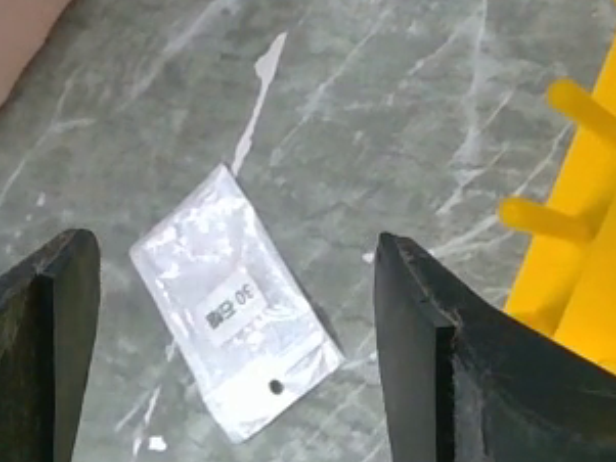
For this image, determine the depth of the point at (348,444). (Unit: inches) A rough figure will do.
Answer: 13
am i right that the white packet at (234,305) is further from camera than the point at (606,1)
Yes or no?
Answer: Yes.
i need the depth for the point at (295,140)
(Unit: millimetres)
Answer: 352
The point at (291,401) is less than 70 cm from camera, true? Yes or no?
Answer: Yes.
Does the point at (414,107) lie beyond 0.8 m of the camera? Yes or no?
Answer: No.
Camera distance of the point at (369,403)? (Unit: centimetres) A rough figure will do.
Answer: 33
